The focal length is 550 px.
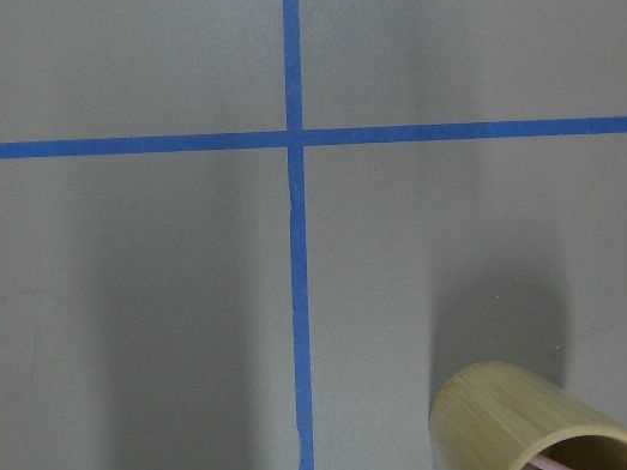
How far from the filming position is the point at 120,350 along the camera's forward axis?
1.145 ft

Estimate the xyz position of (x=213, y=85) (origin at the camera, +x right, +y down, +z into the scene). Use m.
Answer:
(-0.062, -0.093, 0.347)

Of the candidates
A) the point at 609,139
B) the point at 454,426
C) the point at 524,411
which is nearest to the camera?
the point at 524,411

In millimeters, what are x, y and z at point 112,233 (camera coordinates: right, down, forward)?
(-126, -1, 349)

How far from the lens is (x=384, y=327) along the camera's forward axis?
344 millimetres

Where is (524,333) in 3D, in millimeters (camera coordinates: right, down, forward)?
(130, 61, 341)

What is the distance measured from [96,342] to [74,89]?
16.0 centimetres

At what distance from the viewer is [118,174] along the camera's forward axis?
0.349m

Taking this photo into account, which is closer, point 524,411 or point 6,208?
point 524,411

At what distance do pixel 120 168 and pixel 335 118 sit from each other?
138mm

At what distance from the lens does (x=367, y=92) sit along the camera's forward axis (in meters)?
0.344

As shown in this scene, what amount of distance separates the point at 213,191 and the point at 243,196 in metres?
0.019

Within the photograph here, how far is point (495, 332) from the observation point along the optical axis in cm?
34.2

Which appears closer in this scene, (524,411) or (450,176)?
(524,411)

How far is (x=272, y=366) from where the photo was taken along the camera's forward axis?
1.135 feet

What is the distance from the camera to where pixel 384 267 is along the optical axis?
1.129 ft

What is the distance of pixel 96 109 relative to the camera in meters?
0.349

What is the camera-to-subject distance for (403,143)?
344 mm

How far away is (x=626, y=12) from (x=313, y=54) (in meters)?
0.194

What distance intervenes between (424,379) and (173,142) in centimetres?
21.6

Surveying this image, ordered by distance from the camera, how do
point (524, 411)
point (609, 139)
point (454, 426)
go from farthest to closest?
point (609, 139)
point (454, 426)
point (524, 411)

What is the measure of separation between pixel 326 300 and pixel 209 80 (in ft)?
0.510
